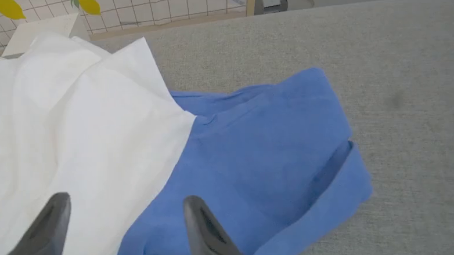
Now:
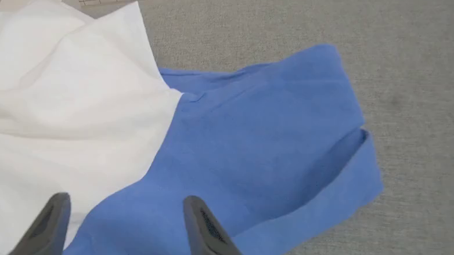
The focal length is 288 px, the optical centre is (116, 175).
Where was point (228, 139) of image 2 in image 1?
[228, 152]
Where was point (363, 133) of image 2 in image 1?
[350, 143]
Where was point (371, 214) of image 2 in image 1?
[358, 213]
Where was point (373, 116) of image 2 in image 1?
[357, 128]
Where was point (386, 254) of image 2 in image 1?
[374, 248]
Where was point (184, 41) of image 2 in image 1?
[186, 67]
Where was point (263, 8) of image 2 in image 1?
[256, 36]
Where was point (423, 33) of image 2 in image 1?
[402, 51]
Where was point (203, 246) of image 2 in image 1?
on the gripper
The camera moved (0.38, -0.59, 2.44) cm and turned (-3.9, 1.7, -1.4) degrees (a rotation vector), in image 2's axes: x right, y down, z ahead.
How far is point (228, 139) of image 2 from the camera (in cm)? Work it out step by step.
Same point in image 1: (228, 152)
Lens distortion: small
Without the rotation = (228, 152) rotated by (3.9, -1.7, 1.4) degrees = (220, 135)
Disparity in x = 220 - 228 = -8 px, too small to triangulate
Estimated depth ≈ 17.2 cm
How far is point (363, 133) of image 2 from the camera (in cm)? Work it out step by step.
Same point in image 1: (350, 143)
Lens distortion: too large to triangulate
Estimated depth ≈ 14.5 cm
